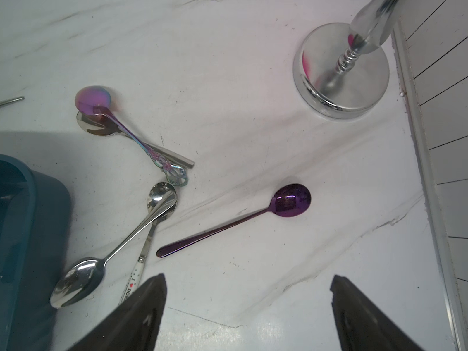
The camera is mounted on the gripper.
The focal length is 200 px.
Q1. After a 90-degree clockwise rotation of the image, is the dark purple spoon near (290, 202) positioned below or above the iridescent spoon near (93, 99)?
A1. below

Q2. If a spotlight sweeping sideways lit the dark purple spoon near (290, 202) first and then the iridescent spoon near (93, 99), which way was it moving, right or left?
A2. left

